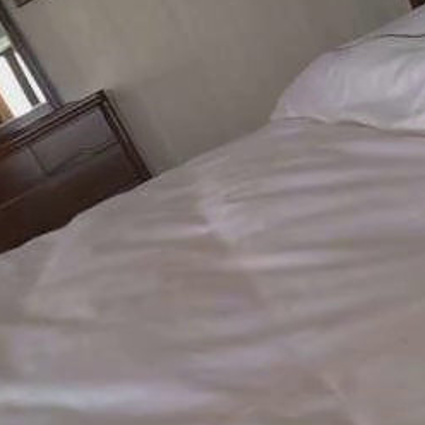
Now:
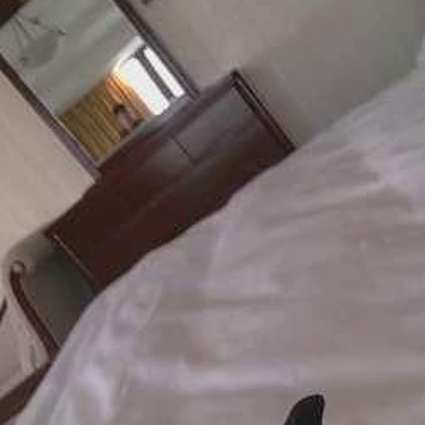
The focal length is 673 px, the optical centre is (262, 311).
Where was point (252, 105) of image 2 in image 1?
[115, 128]
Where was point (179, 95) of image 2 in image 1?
[42, 102]
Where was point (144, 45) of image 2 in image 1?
[12, 46]
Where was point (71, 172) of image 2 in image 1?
out of view
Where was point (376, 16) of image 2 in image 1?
[247, 66]
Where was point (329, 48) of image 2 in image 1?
[199, 88]
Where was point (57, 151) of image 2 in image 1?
out of view
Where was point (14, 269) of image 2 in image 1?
out of view
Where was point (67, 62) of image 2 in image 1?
out of view
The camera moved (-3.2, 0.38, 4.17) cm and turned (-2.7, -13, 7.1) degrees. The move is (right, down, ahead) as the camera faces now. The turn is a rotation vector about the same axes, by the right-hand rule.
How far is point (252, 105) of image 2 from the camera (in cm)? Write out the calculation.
Match in image 1: (115, 128)
Lens distortion: small
With the camera's turn undone = (115, 128) rotated by (2.7, 13, -7.1) degrees = (246, 109)
Disparity in x = 246 - 252 = -6 px, too small to triangulate
Estimated depth ≈ 293.3 cm
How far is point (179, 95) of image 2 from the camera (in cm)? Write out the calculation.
Match in image 1: (42, 102)
Lens distortion: small
With the camera's turn undone = (42, 102) rotated by (2.7, 13, -7.1) degrees = (175, 97)
Disparity in x = 175 - 179 = -4 px, too small to triangulate
Estimated depth ≈ 332.7 cm
